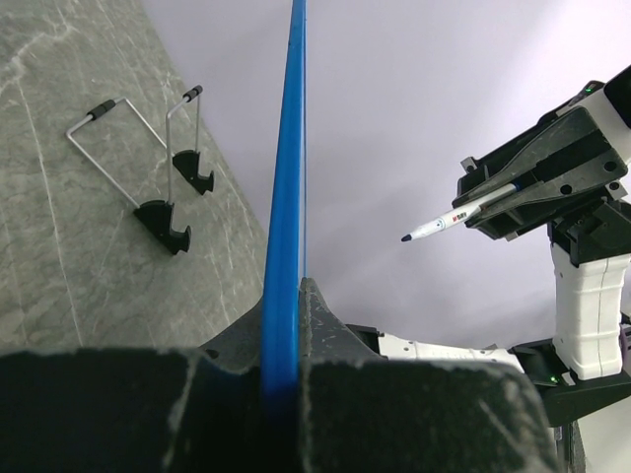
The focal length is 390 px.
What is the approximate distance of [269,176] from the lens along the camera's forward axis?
77.6 cm

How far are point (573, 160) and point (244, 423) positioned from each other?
0.32m

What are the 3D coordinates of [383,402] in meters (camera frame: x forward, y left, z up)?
(0.032, -0.006, -0.014)

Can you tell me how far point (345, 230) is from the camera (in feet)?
2.55

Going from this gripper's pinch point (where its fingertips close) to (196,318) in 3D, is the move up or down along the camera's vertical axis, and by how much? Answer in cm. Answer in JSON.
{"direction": "down", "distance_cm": 7.6}

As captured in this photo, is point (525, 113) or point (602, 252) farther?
point (525, 113)

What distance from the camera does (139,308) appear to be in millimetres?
379

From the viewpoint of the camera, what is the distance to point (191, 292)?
46.6cm

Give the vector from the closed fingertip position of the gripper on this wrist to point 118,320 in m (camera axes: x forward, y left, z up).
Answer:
(0.200, 0.172, -0.057)

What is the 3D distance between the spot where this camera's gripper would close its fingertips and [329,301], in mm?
678

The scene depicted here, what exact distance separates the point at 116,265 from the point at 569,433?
643 mm

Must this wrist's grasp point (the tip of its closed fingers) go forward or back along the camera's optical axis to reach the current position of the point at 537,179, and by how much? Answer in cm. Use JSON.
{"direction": "forward", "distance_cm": 14.6}

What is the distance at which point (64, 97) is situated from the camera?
0.41 m

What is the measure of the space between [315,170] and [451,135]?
0.26 meters

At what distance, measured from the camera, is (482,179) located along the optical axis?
0.31 m

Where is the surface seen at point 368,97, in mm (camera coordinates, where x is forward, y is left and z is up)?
(715, -100, 264)

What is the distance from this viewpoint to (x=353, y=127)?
2.399 feet

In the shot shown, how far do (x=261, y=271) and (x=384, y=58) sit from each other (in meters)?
0.44

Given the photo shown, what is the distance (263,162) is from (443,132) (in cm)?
34.7

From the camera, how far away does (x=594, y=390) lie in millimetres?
456

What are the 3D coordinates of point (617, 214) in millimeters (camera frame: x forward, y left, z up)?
(357, -284, 23)

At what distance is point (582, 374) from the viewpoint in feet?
1.52

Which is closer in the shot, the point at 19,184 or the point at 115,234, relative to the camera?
the point at 19,184

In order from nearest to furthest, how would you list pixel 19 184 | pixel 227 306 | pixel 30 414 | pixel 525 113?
pixel 30 414, pixel 19 184, pixel 227 306, pixel 525 113

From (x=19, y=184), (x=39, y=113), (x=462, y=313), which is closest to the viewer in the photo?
(x=19, y=184)

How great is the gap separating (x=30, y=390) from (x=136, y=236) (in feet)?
1.39
